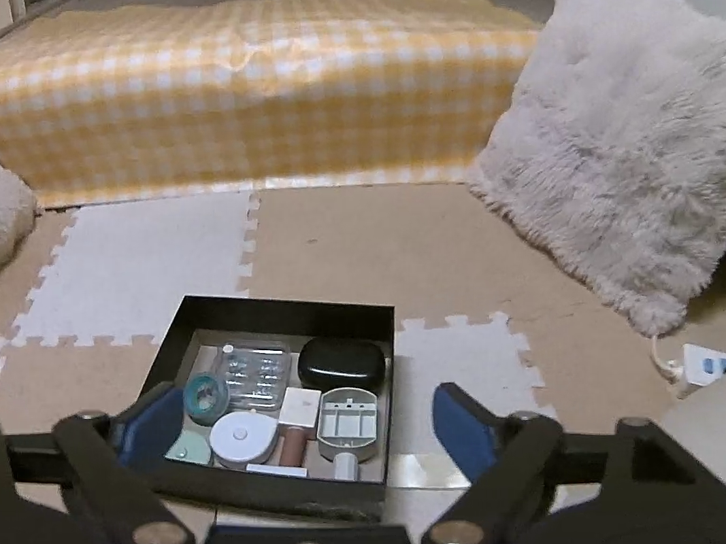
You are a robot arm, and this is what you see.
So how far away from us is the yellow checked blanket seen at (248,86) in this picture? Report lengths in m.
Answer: 0.616 meters.
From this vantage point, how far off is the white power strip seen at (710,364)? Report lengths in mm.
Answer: 402 millimeters.
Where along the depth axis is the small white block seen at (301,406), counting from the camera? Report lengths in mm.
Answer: 419 millimeters.
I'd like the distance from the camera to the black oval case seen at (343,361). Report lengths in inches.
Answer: 17.5 inches.
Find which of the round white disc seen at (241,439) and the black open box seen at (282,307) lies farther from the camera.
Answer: The black open box.
